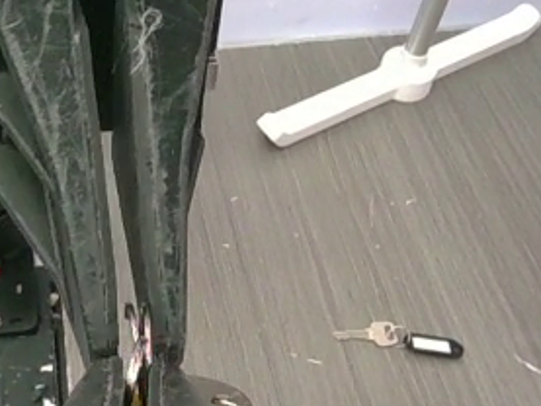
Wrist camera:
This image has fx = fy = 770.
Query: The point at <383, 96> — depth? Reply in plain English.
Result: Maybe 829 mm.
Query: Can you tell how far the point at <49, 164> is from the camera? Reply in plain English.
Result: That's 144 mm.
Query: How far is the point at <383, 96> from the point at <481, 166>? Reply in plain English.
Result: roughly 121 mm
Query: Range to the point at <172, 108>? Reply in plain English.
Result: Approximately 149 mm.
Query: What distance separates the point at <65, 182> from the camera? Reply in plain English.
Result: About 142 mm from the camera.
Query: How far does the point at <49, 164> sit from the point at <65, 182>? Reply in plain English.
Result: Best guess: 5 mm.
